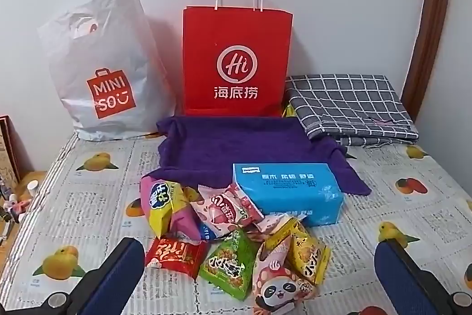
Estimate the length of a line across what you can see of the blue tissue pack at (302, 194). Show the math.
Physical span ≈ 13.9 cm
Endpoints: (246, 194), (342, 194)
Apparent span = 342 − 246 = 96 px
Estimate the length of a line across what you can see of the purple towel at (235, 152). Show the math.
Physical span ≈ 35.4 cm
Endpoints: (158, 149), (344, 157)
Apparent span = √((344 − 158)² + (157 − 149)²) = 186 px
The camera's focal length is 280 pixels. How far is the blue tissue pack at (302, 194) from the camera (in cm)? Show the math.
Depth = focal length × physical span / apparent span = 280 × 13.9 / 96 = 40.5 cm
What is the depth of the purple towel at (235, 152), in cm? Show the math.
Depth = focal length × physical span / apparent span = 280 × 35.4 / 186 = 53.3 cm
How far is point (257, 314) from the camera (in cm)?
26.8
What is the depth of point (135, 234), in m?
0.358
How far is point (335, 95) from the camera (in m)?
0.710
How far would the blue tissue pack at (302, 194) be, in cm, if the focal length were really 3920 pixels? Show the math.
Depth = focal length × physical span / apparent span = 3920 × 13.9 / 96 = 567.6 cm
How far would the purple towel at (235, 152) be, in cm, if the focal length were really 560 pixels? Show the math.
Depth = focal length × physical span / apparent span = 560 × 35.4 / 186 = 106.6 cm
